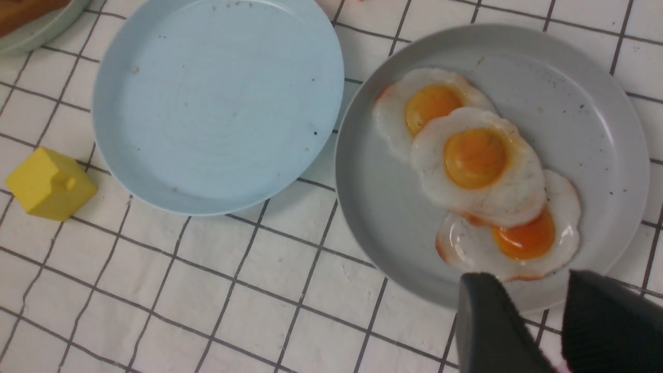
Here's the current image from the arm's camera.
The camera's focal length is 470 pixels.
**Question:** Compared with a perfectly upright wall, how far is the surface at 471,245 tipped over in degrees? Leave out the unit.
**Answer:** 81

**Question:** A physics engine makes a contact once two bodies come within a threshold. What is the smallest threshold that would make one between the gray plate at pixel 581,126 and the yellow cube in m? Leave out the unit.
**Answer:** 0.180

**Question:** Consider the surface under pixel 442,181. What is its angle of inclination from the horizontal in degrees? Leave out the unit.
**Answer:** 4

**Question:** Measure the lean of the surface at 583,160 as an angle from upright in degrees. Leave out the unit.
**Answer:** 89

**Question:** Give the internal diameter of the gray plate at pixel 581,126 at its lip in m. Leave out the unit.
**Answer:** 0.177

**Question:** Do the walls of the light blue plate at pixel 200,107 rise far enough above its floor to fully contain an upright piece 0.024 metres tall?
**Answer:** no

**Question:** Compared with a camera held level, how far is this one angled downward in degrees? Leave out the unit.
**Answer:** 72

